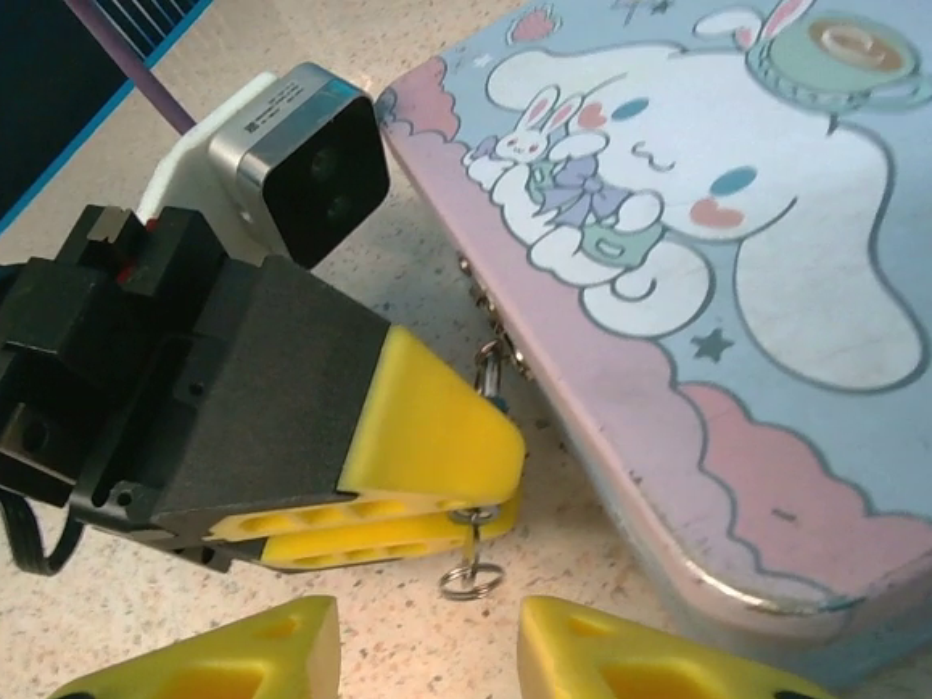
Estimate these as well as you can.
If the gripper moves 0.05 m in the direction it points, is it still short of the tin @ column 675, row 274, or not? (Y/N)
N

Left or right of the gripper: the tin @ column 675, row 274?
right

